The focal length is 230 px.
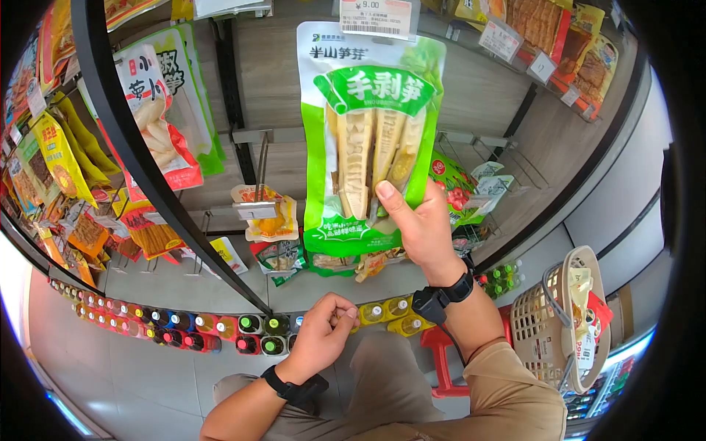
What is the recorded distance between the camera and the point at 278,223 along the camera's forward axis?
0.464 metres

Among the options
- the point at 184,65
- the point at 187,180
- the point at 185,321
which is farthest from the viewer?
the point at 185,321

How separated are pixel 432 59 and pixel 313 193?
0.194m

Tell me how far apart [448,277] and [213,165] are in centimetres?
37.4

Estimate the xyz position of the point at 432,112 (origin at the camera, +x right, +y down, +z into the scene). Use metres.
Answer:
(0.100, -0.089, 0.201)

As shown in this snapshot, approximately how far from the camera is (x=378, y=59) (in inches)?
6.46

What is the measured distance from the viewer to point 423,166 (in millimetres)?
234

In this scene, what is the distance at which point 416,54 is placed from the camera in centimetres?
16.3

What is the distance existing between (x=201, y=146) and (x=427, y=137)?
29.9 centimetres

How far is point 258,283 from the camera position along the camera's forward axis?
2.505 ft

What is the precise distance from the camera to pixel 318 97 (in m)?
0.182

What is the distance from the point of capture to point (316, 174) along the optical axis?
0.245m

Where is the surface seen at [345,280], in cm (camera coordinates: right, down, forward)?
(4.4, 30.3, 81.2)

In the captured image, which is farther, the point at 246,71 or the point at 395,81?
the point at 246,71

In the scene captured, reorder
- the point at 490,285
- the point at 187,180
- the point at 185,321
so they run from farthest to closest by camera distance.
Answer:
the point at 490,285
the point at 185,321
the point at 187,180

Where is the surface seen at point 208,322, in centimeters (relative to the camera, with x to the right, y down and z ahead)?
(-43.4, 42.3, 60.7)

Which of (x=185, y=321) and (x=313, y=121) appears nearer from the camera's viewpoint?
(x=313, y=121)

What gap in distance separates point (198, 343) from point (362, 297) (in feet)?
2.099

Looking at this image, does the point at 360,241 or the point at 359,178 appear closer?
the point at 359,178

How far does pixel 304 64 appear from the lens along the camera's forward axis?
6.39 inches

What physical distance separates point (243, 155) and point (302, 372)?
1.698 feet

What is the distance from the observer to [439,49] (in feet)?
0.539

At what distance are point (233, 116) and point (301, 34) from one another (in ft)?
1.258
